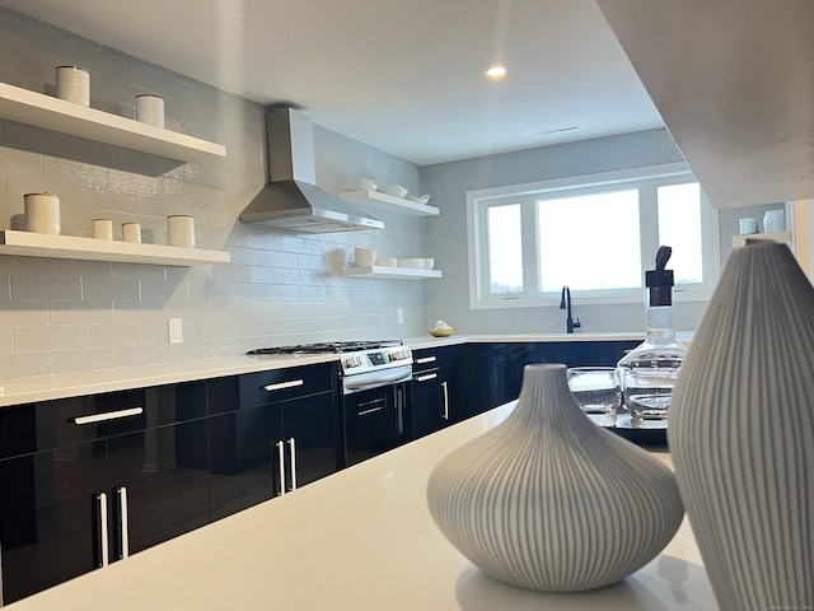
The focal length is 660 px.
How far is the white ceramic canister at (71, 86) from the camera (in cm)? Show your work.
Opposite edges: (73, 66), (73, 103)
Real size ~ 14.7 cm
Size in the image = 103 - 66 = 37 px
Distance from the camera = focal length * real size / size in the image = 660 * 14.7 / 37 = 262.2 cm
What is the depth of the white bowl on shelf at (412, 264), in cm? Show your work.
Opposite edges: (397, 263), (424, 263)
Real size ~ 20.4 cm
Size in the image = 424 - 397 = 27 px
Distance from the camera = focal length * real size / size in the image = 660 * 20.4 / 27 = 498.7 cm
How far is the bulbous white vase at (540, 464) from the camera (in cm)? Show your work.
Opposite edges: (481, 433), (627, 577)
Real size ~ 18.1 cm
Size in the image = sqrt((627 - 481)**2 + (577 - 433)**2) = 205 px
Distance from the camera = focal length * real size / size in the image = 660 * 18.1 / 205 = 58.3 cm
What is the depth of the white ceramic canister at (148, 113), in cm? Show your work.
Opposite edges: (150, 93), (150, 125)
Real size ~ 14.0 cm
Size in the image = 125 - 93 = 32 px
Distance from the camera = focal length * real size / size in the image = 660 * 14.0 / 32 = 288.8 cm
